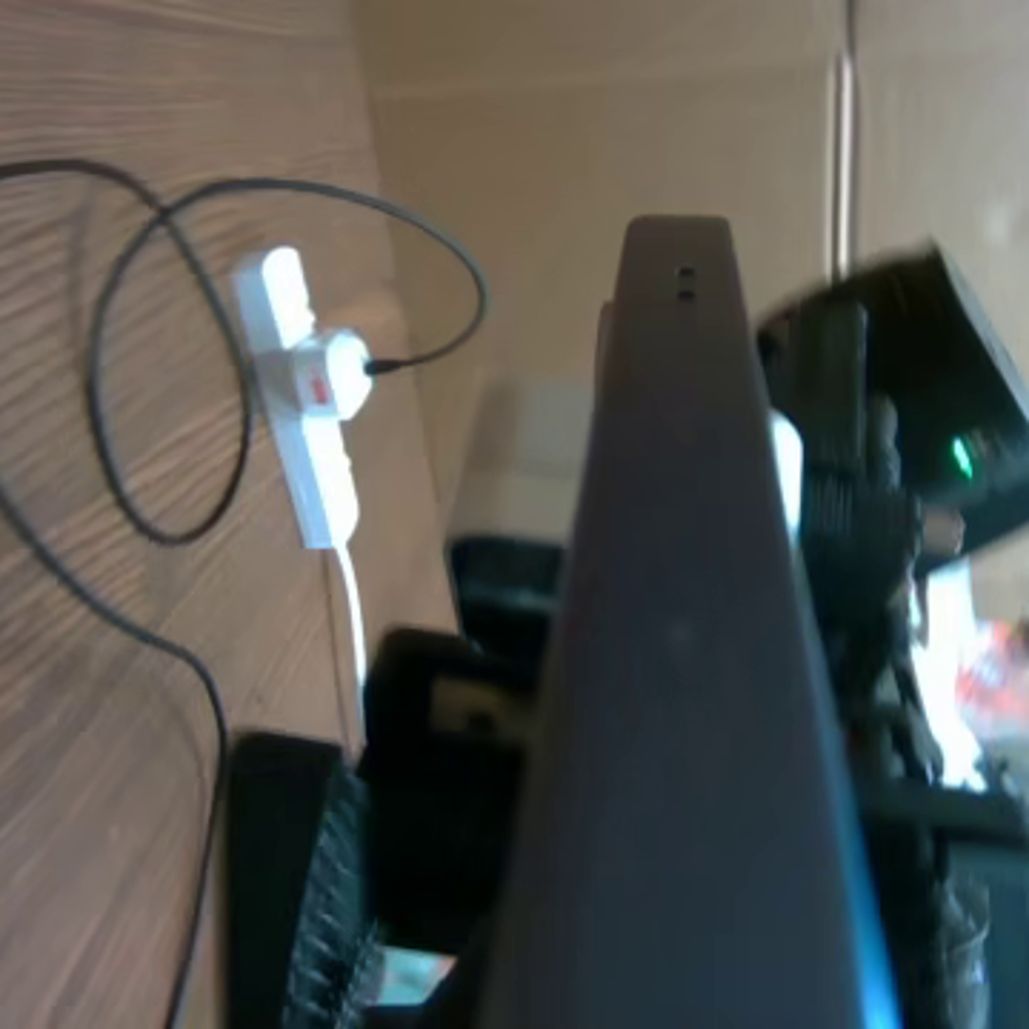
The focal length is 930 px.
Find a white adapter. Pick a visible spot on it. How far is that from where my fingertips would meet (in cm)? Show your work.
Where the fingertips would meet: at (599, 845), depth ≈ 9.5 cm
White adapter: at (304, 358), depth ≈ 58.7 cm
Ahead = object depth − fingertip depth = 58.7 − 9.5 = 49.2 cm
Right of the fingertips ≈ -19.2 cm
Down from the fingertips ≈ -13.4 cm
Straight-line distance = √(ahead² + right² + down²) = √(49.2² + (-19.2)² + (-13.4)²) = 54.5 cm
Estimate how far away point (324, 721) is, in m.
0.66
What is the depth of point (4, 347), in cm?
36.7
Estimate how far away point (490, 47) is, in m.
0.83
